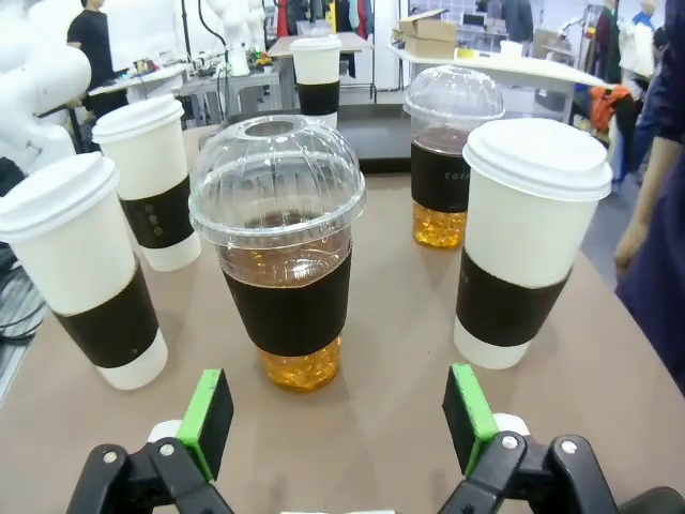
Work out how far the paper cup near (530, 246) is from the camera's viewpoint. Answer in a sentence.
In this image, the depth of the paper cup near (530, 246) is roughly 195mm.
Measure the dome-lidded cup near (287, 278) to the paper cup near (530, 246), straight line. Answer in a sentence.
A string stretched from the dome-lidded cup near (287, 278) to the paper cup near (530, 246) would measure 130mm.
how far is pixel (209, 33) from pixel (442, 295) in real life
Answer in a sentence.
In the real scene, pixel (442, 295) and pixel (209, 33) are separated by 2514mm, point to point.
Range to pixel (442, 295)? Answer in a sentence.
The camera is separated from pixel (442, 295) by 339mm.
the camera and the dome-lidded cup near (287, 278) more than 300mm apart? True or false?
False.
